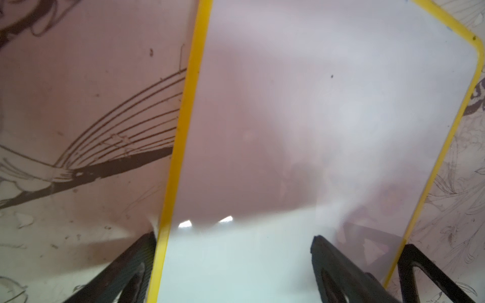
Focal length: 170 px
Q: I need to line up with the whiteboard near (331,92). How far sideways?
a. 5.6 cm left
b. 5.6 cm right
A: b. 5.6 cm right
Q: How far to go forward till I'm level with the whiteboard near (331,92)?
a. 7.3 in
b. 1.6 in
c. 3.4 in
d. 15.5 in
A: b. 1.6 in
